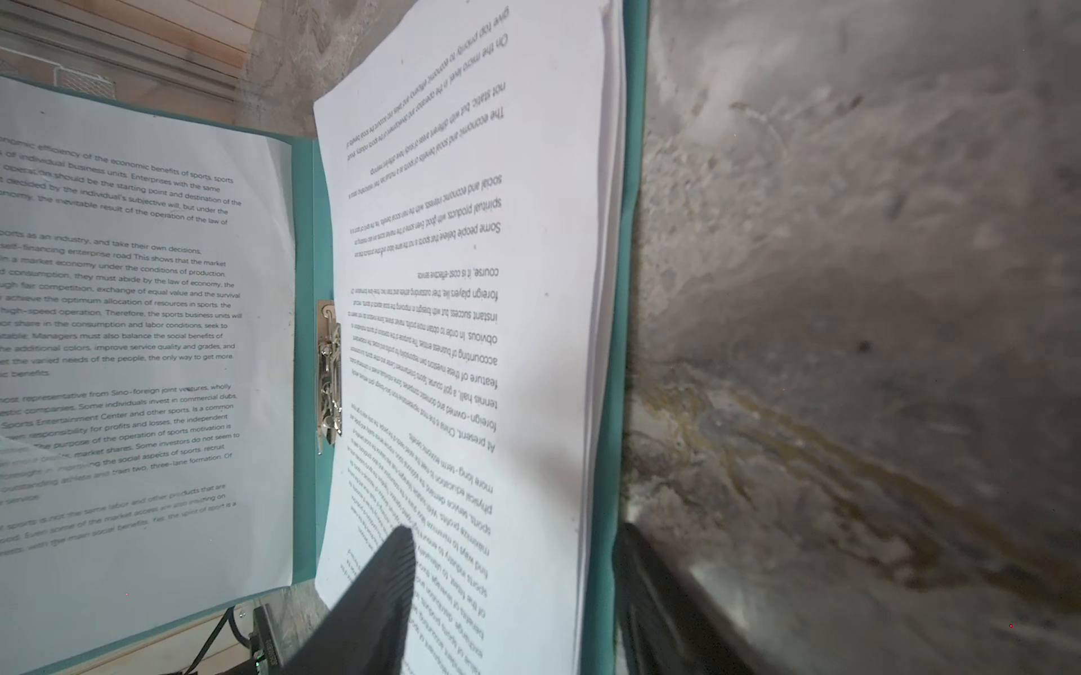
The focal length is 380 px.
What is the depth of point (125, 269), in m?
0.219
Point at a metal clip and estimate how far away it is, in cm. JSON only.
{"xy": [328, 329], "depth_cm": 25.5}
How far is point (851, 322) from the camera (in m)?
0.063
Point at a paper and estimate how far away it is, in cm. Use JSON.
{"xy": [148, 209], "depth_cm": 22.2}
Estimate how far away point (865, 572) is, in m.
0.063
